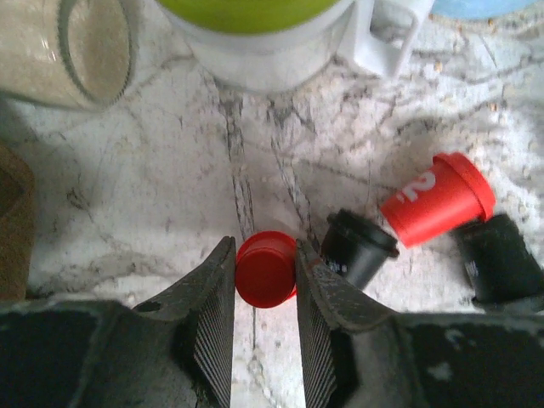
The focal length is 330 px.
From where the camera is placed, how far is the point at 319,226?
0.576 feet

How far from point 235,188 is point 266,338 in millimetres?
82

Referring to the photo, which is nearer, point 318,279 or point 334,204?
point 318,279

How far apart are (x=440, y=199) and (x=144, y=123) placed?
0.500 ft

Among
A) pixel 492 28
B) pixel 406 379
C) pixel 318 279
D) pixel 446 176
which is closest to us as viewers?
pixel 406 379

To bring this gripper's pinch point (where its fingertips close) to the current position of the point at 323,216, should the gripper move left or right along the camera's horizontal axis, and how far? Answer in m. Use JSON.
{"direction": "right", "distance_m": 0.033}

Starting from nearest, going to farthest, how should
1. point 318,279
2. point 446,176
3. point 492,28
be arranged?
point 318,279, point 446,176, point 492,28

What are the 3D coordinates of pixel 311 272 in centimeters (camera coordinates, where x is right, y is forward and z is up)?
(1.2, 10.2, -2.1)

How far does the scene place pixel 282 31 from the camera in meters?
0.10

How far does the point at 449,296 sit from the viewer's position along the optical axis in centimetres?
17.2

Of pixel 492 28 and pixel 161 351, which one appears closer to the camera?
pixel 161 351

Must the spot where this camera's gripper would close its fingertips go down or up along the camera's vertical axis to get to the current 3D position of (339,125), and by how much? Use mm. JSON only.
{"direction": "up", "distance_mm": 60}

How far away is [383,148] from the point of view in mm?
173

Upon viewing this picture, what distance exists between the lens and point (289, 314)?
17.7 centimetres

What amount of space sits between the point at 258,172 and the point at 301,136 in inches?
1.15

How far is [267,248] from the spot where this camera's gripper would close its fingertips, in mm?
15

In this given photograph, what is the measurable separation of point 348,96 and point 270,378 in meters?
0.16

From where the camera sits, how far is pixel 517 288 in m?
0.14

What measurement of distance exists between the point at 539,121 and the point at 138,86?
0.21 meters

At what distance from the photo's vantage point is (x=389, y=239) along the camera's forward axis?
147 mm

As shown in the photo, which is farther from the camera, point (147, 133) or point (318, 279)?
point (147, 133)

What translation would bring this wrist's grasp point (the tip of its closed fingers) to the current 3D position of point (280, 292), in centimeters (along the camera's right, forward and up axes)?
(1.0, -1.5, -1.7)

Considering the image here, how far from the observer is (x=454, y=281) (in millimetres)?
172

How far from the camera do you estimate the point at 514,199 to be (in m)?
0.17

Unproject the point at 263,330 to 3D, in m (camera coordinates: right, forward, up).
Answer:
(-0.004, 0.178, -0.067)

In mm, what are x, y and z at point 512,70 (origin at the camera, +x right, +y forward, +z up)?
(123, 168, 69)
